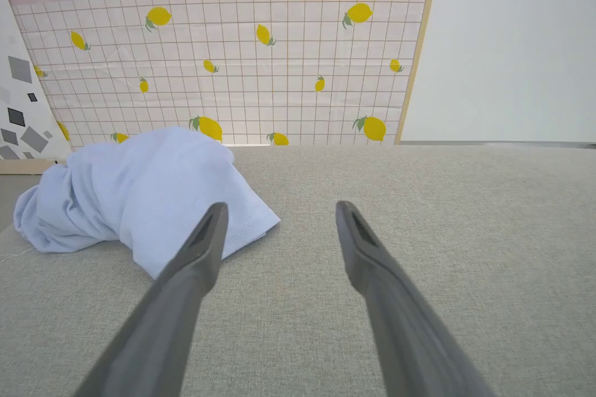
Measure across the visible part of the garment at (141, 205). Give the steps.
True size ≈ 24.5 cm
Edge pixels: (24, 238), (243, 177)
Size in pixels = √((243 − 24)² + (238 − 177)²) = 227 px
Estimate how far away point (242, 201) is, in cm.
27.2
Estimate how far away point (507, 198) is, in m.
0.33
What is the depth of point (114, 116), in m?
1.00
